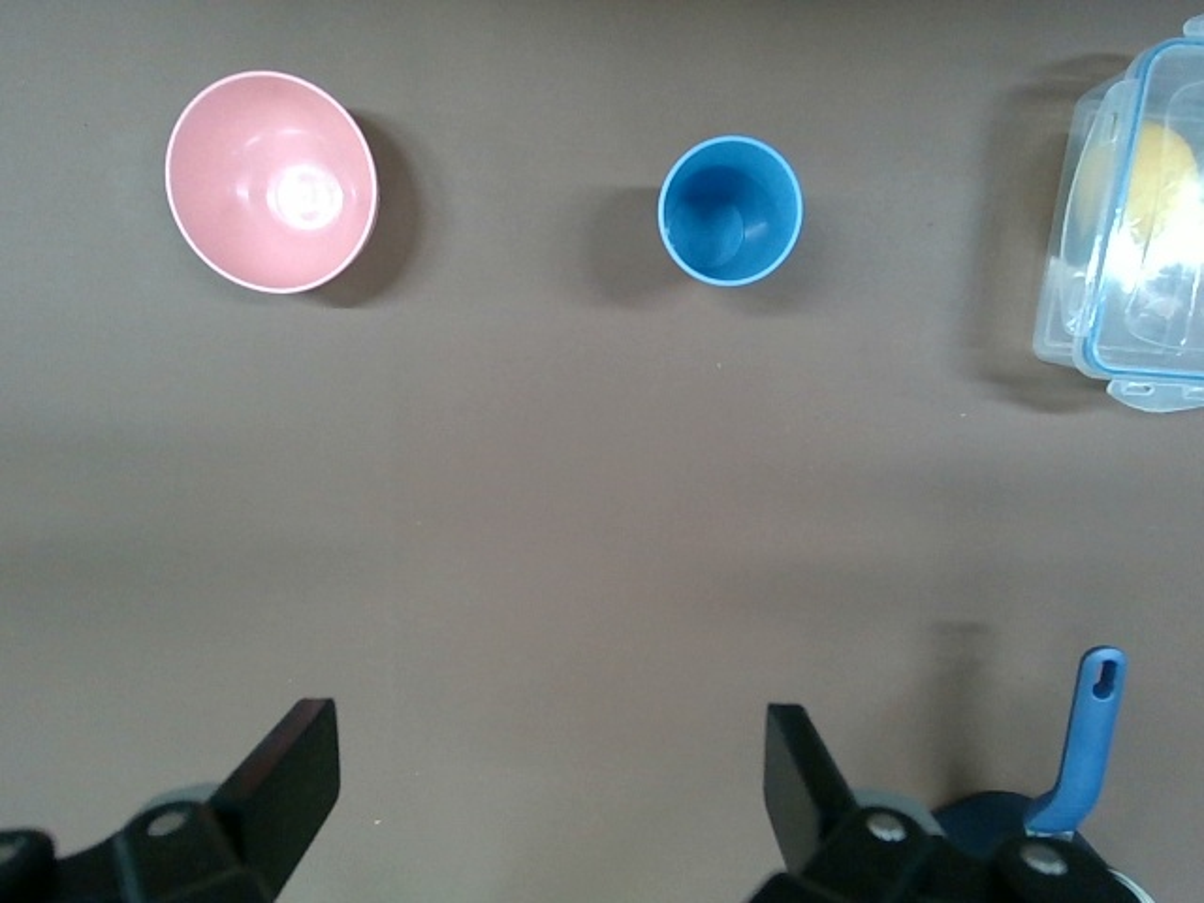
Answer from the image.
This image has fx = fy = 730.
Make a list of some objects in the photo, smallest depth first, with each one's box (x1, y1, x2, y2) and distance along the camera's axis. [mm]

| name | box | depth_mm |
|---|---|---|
| yellow object | [1072, 122, 1200, 245] | 449 |
| clear plastic food container | [1033, 17, 1204, 412] | 462 |
| pink bowl | [166, 71, 378, 293] | 500 |
| blue cup | [658, 135, 805, 286] | 509 |

